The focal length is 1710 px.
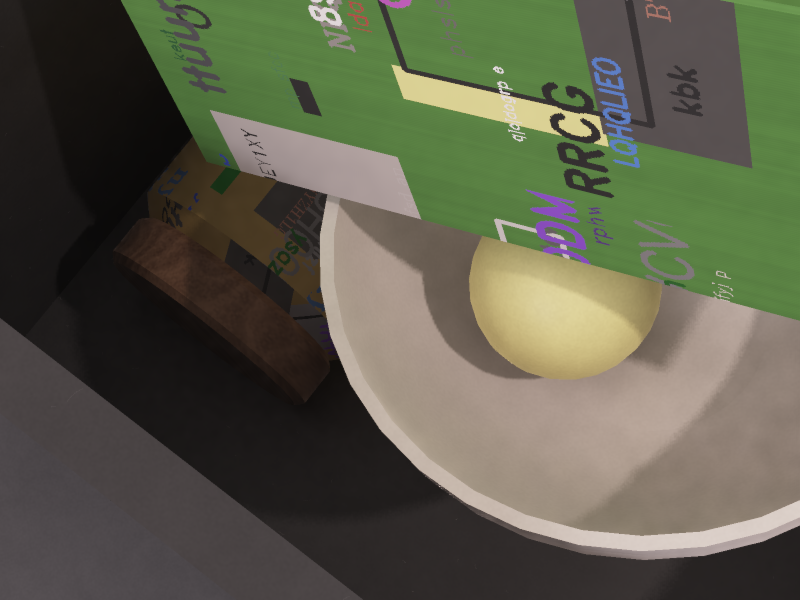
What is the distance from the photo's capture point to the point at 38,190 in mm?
437

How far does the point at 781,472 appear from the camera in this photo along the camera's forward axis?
366mm

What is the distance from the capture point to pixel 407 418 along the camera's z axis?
1.196ft

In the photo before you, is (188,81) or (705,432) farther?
(705,432)

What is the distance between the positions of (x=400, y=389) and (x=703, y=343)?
73 mm

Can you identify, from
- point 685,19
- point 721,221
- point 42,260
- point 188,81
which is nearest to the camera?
point 685,19

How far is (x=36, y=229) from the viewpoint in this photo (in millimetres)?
451

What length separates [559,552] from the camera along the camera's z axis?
0.470 metres

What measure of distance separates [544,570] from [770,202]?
201 millimetres

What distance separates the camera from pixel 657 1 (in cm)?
26.1

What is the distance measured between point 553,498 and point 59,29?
155 millimetres

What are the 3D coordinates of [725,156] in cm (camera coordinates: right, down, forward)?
(5.5, -2.4, 28.6)

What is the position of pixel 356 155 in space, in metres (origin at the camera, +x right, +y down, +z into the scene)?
(-0.009, -0.029, 0.343)

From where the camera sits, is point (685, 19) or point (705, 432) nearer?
point (685, 19)

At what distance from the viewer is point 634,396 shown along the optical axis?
1.281 ft

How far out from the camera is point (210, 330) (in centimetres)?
43.1

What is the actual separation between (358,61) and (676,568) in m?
0.211
